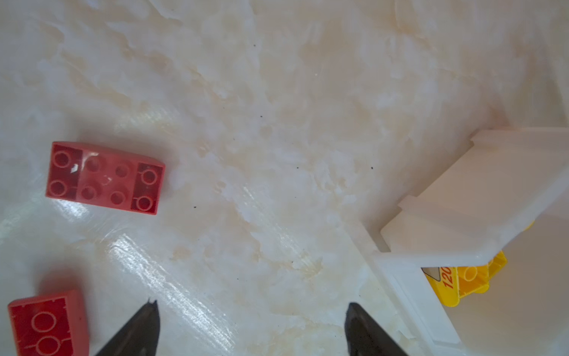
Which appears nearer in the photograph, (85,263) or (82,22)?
(82,22)

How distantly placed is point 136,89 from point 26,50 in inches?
2.49

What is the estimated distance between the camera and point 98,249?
0.17 metres

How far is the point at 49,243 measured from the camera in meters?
0.15

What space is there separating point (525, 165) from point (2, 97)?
350 millimetres

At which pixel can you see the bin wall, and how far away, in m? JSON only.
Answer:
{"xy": [483, 199], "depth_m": 0.202}

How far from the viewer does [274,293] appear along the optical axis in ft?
0.73

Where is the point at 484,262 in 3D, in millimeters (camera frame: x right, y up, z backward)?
(119, -47, -173)

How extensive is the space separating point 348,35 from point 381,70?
0.04m

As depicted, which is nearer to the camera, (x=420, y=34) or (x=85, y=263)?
(x=85, y=263)

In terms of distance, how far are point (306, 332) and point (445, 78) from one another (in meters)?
0.24

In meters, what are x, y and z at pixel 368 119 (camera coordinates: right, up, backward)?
(0.068, 0.046, -0.221)

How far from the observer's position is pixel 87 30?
0.459 feet

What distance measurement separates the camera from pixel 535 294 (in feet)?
0.78

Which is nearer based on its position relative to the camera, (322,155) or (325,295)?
(322,155)

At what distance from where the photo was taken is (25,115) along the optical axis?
0.14 meters

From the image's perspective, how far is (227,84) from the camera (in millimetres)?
176

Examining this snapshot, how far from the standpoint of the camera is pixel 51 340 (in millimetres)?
145
